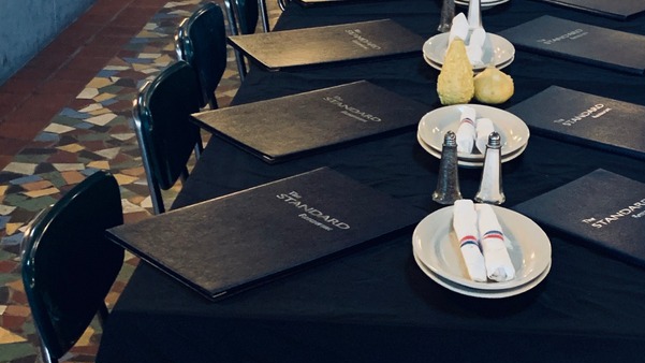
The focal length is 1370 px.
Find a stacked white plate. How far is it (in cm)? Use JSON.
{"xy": [452, 263], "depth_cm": 159.7}
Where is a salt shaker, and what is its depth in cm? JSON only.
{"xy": [448, 173], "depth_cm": 171.6}
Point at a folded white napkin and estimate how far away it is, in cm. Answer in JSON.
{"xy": [468, 238], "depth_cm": 159.3}
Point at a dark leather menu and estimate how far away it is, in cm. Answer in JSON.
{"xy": [265, 230], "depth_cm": 163.7}
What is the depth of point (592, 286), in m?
1.587
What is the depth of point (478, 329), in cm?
151.5
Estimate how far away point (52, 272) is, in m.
1.601
